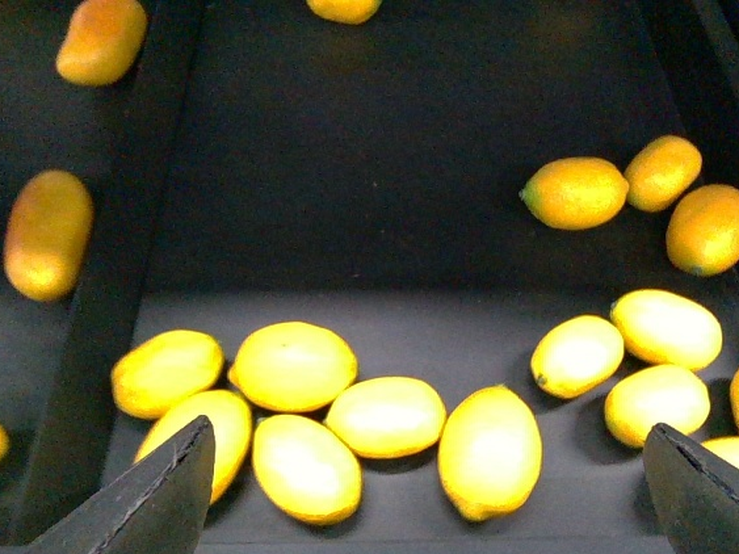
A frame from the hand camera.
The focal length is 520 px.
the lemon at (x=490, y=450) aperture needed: 7.1 cm
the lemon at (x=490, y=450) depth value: 33.3 cm
